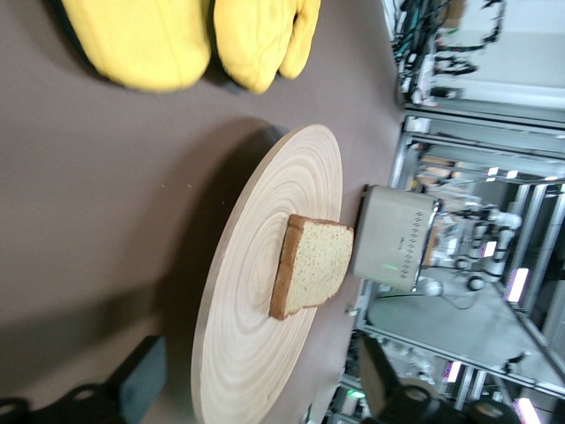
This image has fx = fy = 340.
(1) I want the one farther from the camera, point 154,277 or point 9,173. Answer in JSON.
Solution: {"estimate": "point 154,277"}
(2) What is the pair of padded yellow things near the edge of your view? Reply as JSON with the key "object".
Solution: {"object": "oven mitts"}
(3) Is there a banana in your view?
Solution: No, there isn't.
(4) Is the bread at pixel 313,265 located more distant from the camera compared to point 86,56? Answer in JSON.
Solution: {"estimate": true}
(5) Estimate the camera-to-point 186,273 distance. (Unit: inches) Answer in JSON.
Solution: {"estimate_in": 9.7}
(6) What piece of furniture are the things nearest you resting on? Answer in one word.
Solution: Table
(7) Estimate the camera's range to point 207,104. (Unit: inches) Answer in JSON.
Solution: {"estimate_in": 8.7}
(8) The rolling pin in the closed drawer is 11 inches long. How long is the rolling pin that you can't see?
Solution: The rolling pin is 11 inches long.
